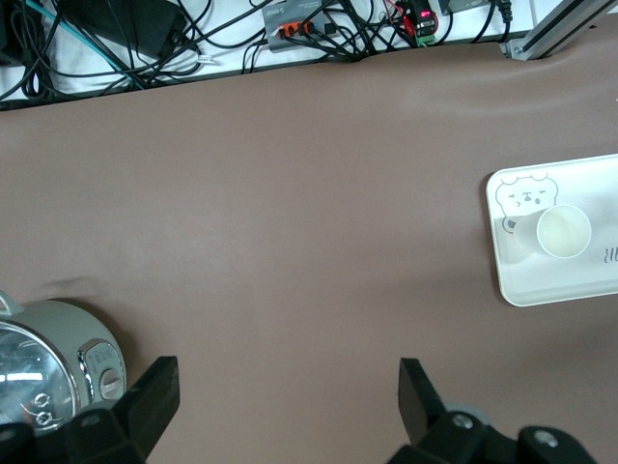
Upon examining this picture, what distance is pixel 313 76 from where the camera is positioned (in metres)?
0.61

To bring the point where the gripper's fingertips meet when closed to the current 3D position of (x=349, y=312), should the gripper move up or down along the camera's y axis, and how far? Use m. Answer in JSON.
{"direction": "down", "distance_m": 0.061}

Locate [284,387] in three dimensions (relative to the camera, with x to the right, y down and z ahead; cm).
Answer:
(-4.4, 24.2, 59.9)

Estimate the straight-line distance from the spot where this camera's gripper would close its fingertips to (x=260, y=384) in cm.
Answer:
47.5

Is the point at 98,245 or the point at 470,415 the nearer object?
the point at 470,415

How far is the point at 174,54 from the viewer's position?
0.61 meters

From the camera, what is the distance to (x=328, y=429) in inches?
23.52

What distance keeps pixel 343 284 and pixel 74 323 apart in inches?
15.66

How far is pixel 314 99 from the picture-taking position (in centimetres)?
61.1

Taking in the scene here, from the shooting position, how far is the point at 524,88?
2.004 ft

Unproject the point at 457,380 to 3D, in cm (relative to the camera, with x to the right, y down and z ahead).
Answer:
(23.4, 23.2, 60.0)

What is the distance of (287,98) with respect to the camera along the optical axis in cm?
61.1

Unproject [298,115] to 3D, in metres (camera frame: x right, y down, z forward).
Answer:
(-0.021, -0.197, 0.610)

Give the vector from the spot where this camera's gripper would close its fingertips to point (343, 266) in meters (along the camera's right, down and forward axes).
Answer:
(0.061, -0.014, 0.440)

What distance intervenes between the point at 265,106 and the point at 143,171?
0.738 ft

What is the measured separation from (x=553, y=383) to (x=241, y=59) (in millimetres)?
735

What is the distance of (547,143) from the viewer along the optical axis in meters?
0.61

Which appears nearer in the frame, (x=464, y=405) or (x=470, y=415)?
(x=470, y=415)

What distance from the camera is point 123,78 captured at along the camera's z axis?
2.029ft

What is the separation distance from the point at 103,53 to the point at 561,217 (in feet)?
2.42

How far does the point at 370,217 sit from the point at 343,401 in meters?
0.30

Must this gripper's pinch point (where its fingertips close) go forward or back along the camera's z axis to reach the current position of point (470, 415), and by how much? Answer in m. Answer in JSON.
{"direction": "back", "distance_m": 0.057}

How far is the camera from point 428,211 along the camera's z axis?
1.989 ft

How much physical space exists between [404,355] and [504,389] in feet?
0.56

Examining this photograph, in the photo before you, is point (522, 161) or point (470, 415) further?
point (522, 161)
